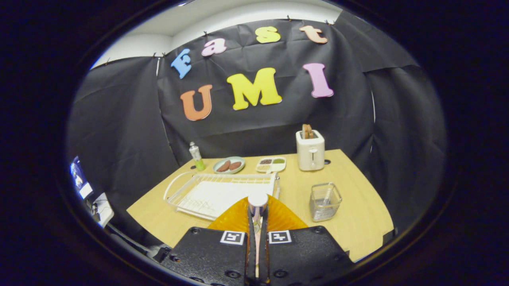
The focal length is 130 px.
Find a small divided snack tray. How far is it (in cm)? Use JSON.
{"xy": [271, 164], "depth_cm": 69.6}
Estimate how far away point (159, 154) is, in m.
0.871
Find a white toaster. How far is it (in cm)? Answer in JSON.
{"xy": [310, 149], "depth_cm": 53.6}
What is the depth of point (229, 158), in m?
0.847
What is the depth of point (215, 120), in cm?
90.8
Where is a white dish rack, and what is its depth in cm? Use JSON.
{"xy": [206, 195], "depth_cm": 47.6}
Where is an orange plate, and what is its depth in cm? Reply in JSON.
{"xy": [283, 218], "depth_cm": 8.7}
